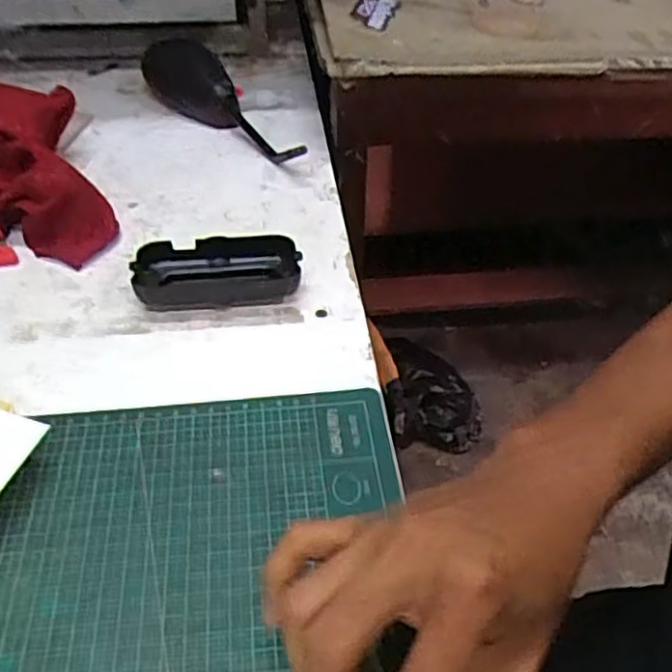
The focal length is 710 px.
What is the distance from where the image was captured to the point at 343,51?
609 mm

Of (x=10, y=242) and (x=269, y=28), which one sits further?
(x=269, y=28)

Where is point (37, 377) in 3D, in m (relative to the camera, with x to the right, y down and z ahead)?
(-0.189, 0.026, 0.450)

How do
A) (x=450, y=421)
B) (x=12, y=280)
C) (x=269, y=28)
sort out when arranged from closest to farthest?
(x=12, y=280) < (x=269, y=28) < (x=450, y=421)

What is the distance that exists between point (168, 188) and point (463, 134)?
27.7 cm

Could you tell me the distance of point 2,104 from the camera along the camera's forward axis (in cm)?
58.9

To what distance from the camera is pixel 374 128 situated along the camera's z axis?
65.7 centimetres

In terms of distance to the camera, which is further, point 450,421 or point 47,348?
point 450,421

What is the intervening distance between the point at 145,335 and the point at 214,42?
21.58 inches

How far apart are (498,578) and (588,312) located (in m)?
1.453

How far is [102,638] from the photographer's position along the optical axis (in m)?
0.323

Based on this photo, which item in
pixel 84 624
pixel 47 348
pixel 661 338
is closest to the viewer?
pixel 84 624

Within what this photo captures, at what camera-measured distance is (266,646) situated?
32.0 centimetres

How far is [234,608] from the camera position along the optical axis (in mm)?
333

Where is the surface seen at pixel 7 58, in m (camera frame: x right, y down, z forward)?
(-0.379, -0.320, 0.823)

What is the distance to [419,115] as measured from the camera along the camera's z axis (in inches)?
25.46

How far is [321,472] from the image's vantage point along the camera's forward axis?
39.1 cm

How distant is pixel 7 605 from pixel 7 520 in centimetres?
4.8

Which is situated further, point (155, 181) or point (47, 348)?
point (155, 181)

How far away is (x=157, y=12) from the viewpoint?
2.605ft

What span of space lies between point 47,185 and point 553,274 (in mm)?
922

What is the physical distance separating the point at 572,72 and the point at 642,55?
0.202 ft

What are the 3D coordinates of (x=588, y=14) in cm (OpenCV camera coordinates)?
(23.6, -30.0, 66.7)
